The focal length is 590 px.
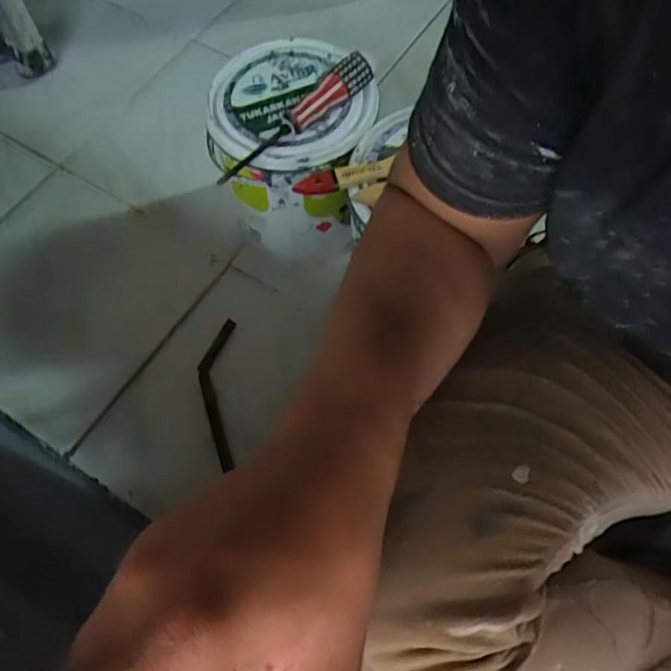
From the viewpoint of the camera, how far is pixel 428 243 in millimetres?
355

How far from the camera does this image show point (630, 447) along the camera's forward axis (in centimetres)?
41.3

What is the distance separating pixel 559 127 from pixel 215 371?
1.680 ft

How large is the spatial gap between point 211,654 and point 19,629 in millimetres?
168

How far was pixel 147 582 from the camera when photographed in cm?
18.2

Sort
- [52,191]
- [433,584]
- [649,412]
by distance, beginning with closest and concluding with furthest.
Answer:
[433,584] → [649,412] → [52,191]

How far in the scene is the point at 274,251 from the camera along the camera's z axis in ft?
2.380

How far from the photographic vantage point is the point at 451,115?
30.5 centimetres

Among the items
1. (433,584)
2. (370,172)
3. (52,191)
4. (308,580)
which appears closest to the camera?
(308,580)

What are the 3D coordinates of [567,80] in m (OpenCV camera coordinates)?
(0.092, -0.101, 0.235)

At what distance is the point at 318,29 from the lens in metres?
1.021

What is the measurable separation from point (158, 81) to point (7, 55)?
0.789ft

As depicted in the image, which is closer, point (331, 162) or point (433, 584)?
point (433, 584)

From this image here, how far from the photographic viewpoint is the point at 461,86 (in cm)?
29.4

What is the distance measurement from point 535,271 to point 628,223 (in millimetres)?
254

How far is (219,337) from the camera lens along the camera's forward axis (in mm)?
715

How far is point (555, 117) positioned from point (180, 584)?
23.5cm

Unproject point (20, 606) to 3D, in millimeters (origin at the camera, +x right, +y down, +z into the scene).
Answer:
(-155, 133, 292)

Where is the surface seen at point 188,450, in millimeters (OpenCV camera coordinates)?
(-164, 129, 662)

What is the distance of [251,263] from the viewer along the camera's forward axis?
2.458 feet

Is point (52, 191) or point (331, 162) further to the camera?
point (52, 191)

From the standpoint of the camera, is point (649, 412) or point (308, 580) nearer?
point (308, 580)

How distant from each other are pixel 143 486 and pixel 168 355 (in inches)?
6.00
